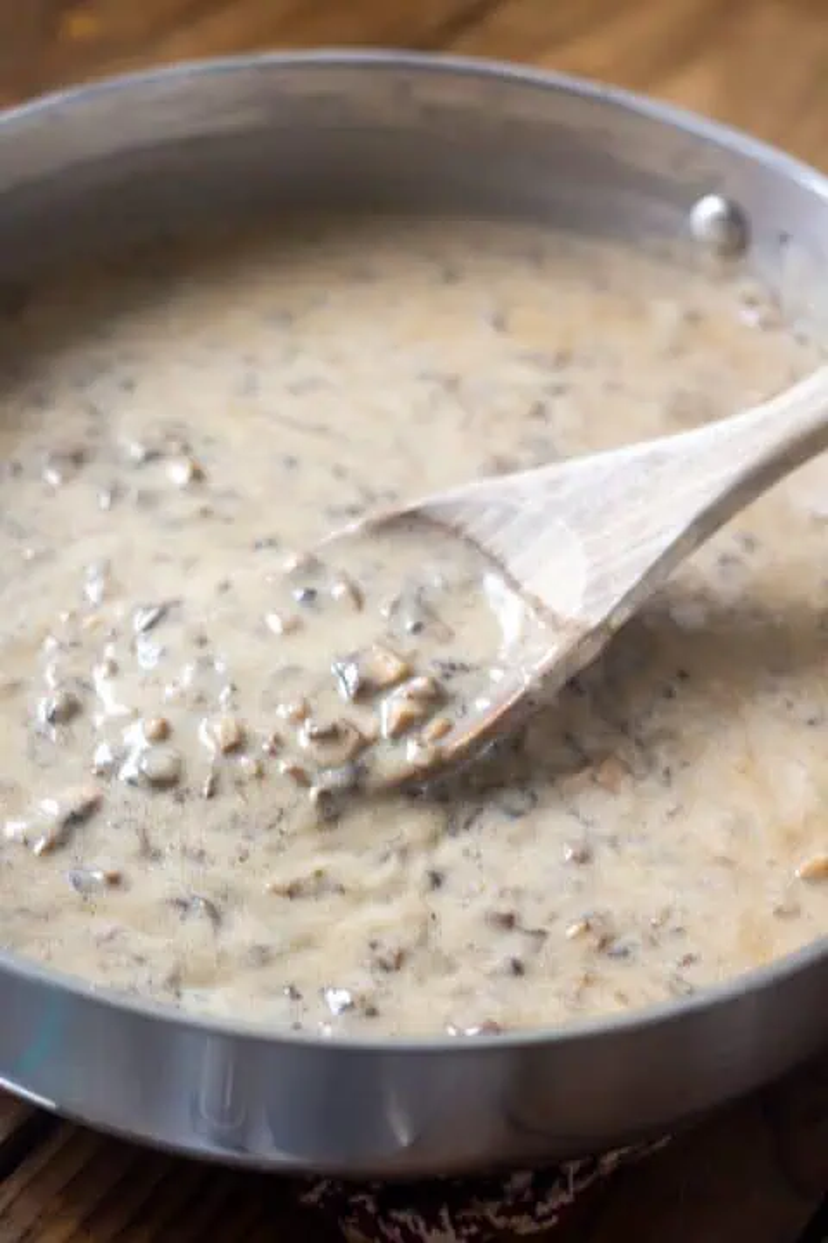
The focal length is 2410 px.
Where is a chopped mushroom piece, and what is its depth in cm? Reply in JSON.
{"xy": [370, 672], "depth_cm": 55.1}
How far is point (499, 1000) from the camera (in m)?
0.500
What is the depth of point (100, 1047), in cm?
42.9
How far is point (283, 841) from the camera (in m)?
0.525
